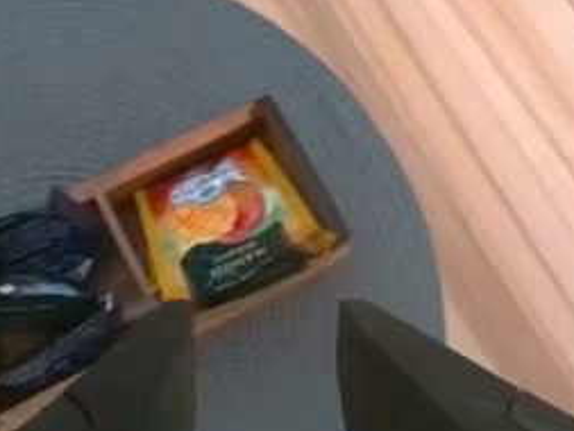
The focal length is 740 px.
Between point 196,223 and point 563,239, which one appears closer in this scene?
point 196,223

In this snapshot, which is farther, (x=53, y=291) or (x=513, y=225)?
(x=513, y=225)

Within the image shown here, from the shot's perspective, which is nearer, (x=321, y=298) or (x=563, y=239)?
(x=321, y=298)

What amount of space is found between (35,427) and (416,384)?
0.129 ft

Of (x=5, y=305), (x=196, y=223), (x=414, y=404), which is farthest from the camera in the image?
(x=196, y=223)

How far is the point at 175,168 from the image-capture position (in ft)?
1.046

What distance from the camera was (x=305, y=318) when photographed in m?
0.352

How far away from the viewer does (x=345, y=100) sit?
0.382m

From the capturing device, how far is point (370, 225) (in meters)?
0.368

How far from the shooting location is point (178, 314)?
3.79 inches

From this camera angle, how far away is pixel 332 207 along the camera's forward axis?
0.297 meters

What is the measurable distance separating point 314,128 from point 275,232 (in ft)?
0.331

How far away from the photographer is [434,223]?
37.4 cm

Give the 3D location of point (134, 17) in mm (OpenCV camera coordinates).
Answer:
(-80, -104, 378)

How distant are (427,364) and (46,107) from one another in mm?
317

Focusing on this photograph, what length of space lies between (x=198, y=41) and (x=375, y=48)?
0.093 metres

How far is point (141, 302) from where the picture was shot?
29.3 centimetres

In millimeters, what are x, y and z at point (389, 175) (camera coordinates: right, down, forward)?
(49, -20, 375)

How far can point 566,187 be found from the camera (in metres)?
0.387

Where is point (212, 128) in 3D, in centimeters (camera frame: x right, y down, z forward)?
(-3.3, -3.8, 32.0)

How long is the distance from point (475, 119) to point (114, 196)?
19.2 cm

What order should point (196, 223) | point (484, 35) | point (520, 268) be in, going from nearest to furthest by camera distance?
point (196, 223)
point (520, 268)
point (484, 35)
